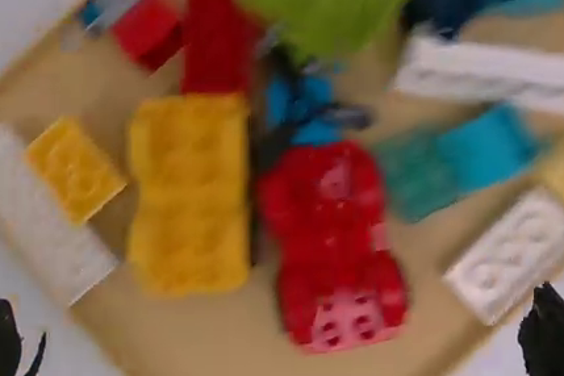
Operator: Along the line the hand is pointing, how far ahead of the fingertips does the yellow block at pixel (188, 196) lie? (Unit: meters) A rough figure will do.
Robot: It's 0.14 m.
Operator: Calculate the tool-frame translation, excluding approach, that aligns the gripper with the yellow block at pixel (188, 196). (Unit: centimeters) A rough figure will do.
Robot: To line the gripper up with the yellow block at pixel (188, 196) in its own frame, it should move 4 cm left and 6 cm down.
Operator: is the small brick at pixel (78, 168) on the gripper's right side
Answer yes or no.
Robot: No
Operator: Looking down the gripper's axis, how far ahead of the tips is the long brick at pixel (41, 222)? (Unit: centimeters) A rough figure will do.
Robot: Around 15 cm to go.
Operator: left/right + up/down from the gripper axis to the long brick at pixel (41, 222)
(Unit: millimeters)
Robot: The alignment correction needed for the long brick at pixel (41, 222) in gripper coordinates is 116 mm left and 84 mm down.
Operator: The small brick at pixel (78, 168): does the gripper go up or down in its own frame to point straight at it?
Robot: To aim directly at the small brick at pixel (78, 168), the end effector must shift, in its own frame, down.
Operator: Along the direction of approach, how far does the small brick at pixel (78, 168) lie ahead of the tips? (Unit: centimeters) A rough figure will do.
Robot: Estimated 16 cm.
